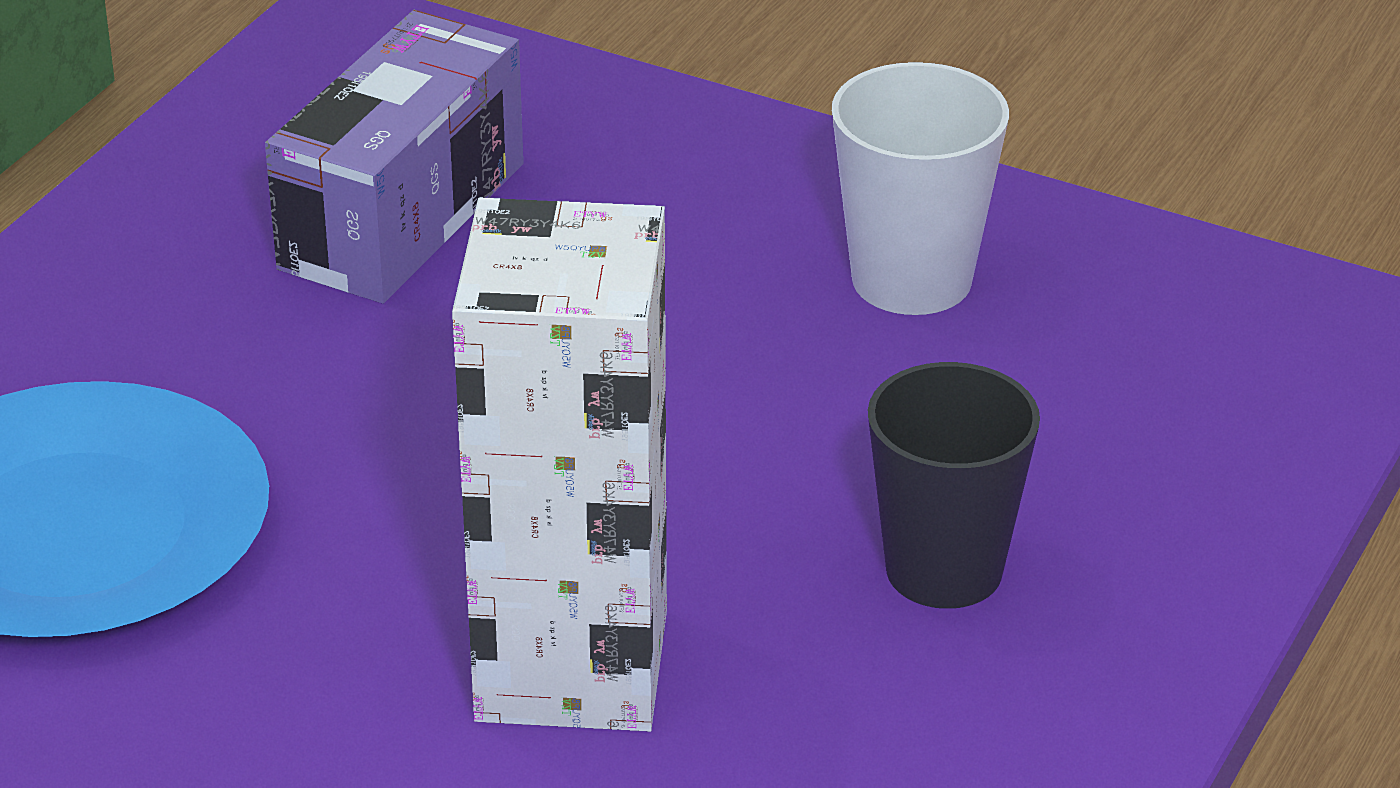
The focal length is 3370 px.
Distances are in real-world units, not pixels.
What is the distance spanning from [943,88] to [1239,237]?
16.9 cm

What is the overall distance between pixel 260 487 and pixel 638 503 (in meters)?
0.237

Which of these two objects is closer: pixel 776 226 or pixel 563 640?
pixel 563 640

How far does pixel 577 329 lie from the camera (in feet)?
4.013

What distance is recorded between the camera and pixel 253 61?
173.7 centimetres

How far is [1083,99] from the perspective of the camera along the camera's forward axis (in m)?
2.939

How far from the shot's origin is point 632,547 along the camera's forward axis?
4.216 ft

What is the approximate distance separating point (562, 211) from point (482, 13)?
5.923 feet

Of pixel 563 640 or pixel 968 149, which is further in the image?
pixel 968 149

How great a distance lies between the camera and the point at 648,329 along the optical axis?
4.022 feet

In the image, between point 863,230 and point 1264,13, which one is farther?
point 1264,13

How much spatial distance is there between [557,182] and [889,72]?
7.40 inches

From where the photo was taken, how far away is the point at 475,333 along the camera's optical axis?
1228mm

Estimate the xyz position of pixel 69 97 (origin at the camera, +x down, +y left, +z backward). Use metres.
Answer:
(-0.255, 0.542, -2.897)

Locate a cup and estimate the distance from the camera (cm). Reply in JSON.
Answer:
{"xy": [949, 503], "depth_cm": 135.8}

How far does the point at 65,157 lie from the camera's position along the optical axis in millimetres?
2864

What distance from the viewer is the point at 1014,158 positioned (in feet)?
9.403

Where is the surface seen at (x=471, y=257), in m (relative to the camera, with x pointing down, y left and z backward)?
(-0.051, 0.085, -1.248)
